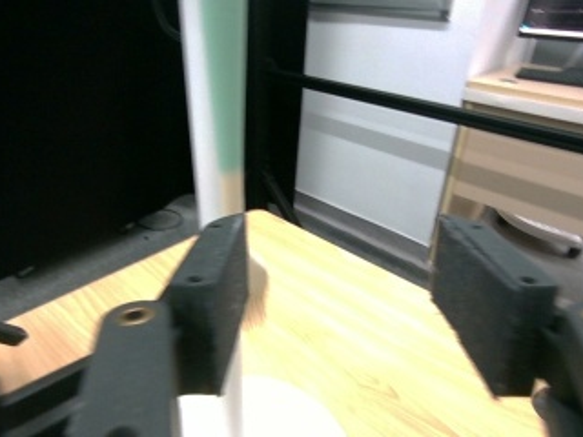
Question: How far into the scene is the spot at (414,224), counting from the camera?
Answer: That's 64.3 inches.

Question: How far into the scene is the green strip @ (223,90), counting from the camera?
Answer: That's 6.3 inches.

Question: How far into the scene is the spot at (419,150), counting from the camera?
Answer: That's 58.8 inches.

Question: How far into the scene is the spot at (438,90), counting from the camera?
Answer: That's 53.6 inches.

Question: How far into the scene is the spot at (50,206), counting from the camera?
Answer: That's 54.0 inches.

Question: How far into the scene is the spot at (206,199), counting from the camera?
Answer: That's 7.3 inches.

